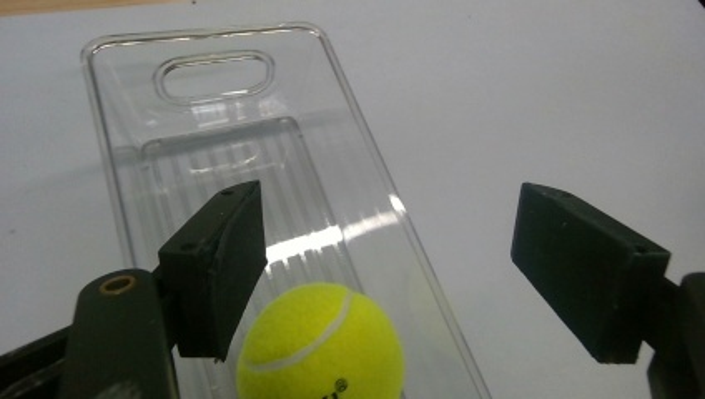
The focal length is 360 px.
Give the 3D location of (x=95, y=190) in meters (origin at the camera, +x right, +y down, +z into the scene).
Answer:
(-0.141, -0.005, 0.196)

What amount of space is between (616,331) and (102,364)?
91 mm

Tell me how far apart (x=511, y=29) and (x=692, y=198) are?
22.0 centimetres

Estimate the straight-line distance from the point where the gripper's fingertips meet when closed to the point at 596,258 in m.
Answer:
0.056

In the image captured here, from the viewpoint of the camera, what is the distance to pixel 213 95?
0.740ft

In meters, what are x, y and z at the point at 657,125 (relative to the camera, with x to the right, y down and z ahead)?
(0.291, -0.071, 0.342)

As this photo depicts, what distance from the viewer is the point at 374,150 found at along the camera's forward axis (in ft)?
0.815

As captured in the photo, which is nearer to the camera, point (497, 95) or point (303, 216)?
point (303, 216)

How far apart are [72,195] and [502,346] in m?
0.259

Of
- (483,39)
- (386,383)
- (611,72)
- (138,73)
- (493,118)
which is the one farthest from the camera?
(611,72)

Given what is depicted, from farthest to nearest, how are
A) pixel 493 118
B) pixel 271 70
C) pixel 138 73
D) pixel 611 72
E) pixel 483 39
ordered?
1. pixel 611 72
2. pixel 483 39
3. pixel 493 118
4. pixel 271 70
5. pixel 138 73

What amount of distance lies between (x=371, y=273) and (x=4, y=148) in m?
0.212

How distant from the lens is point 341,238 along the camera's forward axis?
0.219m

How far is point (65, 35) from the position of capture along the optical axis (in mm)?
226

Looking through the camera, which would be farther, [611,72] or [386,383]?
[611,72]

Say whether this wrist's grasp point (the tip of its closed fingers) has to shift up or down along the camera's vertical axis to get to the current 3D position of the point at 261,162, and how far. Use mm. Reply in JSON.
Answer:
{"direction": "up", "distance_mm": 25}

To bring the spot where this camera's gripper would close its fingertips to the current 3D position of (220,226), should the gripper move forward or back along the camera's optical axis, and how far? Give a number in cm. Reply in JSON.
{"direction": "back", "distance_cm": 3.6}

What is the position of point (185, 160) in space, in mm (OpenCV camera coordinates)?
(-98, -23, 212)

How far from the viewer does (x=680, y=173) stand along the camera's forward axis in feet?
1.063

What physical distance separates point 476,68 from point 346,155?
5.91 inches

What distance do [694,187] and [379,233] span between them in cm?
30.7

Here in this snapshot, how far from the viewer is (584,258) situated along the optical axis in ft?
0.256

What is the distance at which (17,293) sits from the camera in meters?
0.170

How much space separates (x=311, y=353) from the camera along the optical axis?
0.136m

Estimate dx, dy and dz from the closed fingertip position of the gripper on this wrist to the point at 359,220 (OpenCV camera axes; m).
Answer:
(-0.005, 0.011, 0.114)

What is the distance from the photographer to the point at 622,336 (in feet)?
0.239

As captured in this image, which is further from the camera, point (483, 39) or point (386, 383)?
point (483, 39)
